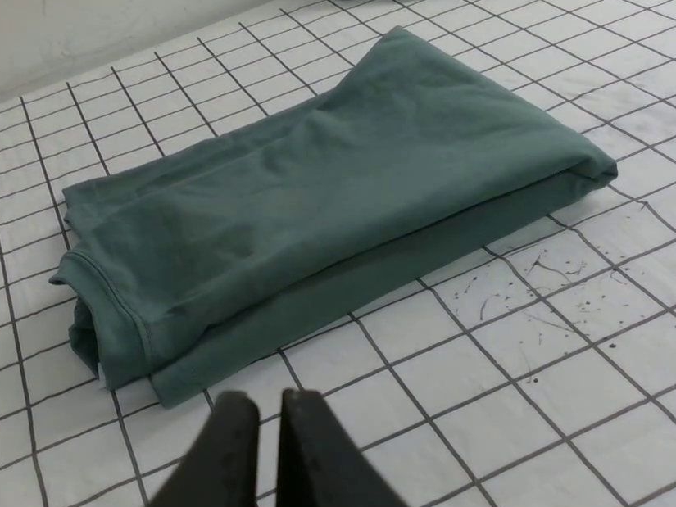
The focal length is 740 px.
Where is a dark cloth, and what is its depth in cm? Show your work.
Position in the image: (266, 229)
Endpoints: (75, 319), (515, 95)
Span in the image = √((515 − 75)² + (319 − 95)²) = 494 px
Real span ≈ 32.5 cm
Distance from the camera = focal length × real span ÷ span in the image = 740 × 32.5 ÷ 494 = 48.7 cm
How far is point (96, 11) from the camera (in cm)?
76.3
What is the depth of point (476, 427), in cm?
36.9
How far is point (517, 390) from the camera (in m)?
0.38
